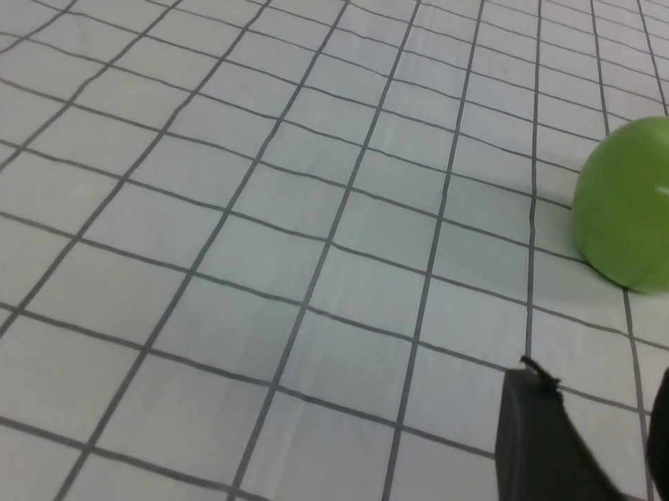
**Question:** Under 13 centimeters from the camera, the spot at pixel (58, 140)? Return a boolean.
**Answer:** false

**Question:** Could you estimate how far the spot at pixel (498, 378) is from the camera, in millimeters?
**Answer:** 252 millimeters

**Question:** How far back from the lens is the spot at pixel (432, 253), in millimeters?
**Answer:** 295 millimeters

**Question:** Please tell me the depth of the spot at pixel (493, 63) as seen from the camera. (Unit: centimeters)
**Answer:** 44 centimeters

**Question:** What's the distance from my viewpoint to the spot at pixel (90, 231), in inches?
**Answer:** 10 inches

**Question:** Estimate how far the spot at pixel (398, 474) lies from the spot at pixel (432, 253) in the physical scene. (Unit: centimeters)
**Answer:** 11 centimeters

